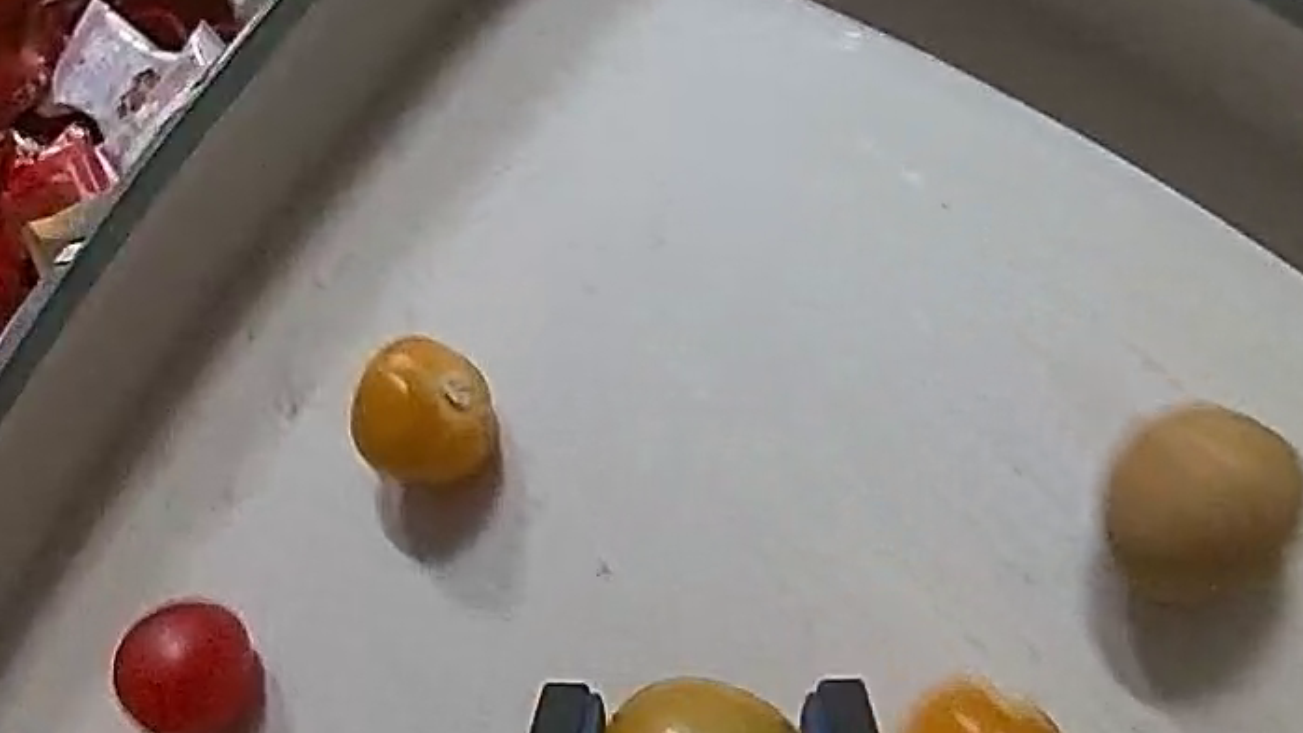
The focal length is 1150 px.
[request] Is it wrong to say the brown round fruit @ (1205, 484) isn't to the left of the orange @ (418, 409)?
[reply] No
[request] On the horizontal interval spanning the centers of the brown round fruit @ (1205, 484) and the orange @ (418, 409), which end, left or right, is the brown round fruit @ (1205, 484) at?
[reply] Right
